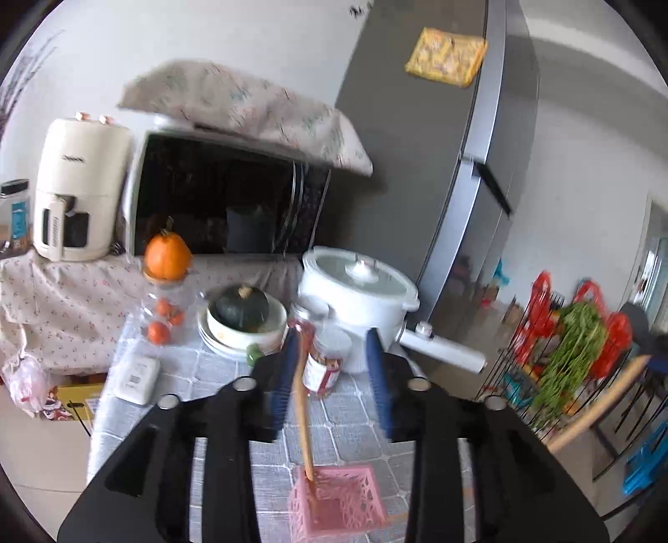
Could you figure out which of the spot at (176, 93) and the spot at (488, 238) is farther away?
the spot at (488, 238)
From where the camera sits, does the spot at (543, 227) lie nearer than the spot at (492, 85)?
no
Which is closer to the camera if you compare the spot at (452, 335) and the spot at (507, 332)?
the spot at (452, 335)
i need the depth for the spot at (446, 328)
No need to be exact.
81 centimeters
